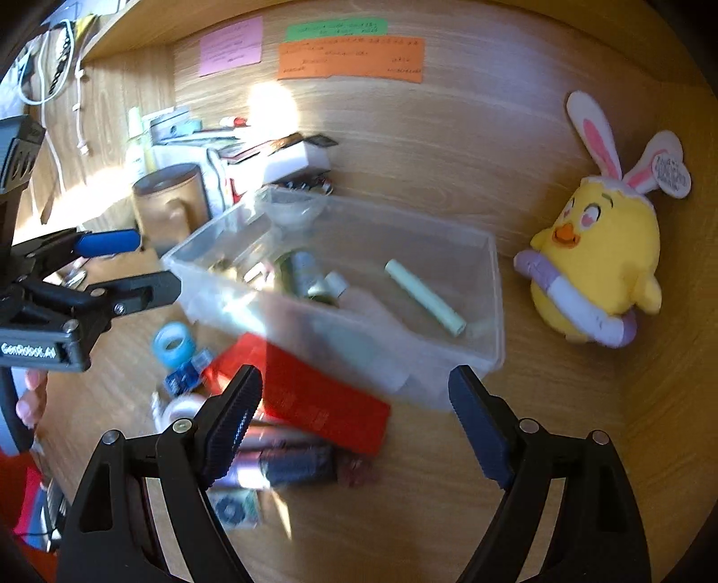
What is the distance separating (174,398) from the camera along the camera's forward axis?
178mm

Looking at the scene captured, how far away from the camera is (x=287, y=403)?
163 mm

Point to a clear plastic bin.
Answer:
(493, 292)

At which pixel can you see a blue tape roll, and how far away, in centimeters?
(174, 343), 21.5 centimeters

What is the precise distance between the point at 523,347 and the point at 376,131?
0.312 m

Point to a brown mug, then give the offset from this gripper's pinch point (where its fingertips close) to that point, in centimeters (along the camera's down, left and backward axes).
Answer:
(173,206), offset (-13.2, 19.3, -10.9)

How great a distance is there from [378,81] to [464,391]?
13.95 inches

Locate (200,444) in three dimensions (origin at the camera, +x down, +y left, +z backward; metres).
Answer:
(0.041, 0.043, -0.060)

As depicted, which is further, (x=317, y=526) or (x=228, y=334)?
(x=228, y=334)

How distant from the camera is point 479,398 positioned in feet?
0.268

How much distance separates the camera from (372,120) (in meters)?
0.309

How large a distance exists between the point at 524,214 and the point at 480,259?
5.22 inches

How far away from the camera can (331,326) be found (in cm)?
16.4

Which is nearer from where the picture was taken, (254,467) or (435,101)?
(254,467)

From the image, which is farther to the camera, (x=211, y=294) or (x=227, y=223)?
(x=227, y=223)

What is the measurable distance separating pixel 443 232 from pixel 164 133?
1.529 ft

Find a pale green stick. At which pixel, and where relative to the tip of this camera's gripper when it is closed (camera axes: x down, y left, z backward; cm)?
(423, 298), offset (-3.4, -6.6, -13.1)

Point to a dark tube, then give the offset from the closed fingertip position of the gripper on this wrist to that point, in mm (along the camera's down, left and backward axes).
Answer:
(296, 467), offset (60, 33, -4)

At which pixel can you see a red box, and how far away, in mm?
(314, 395), 178 mm

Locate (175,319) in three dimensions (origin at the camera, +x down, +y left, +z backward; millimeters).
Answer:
(24, 183, -240)

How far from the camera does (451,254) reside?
0.892 ft

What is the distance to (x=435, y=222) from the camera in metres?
0.256

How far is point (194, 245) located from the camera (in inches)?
8.46
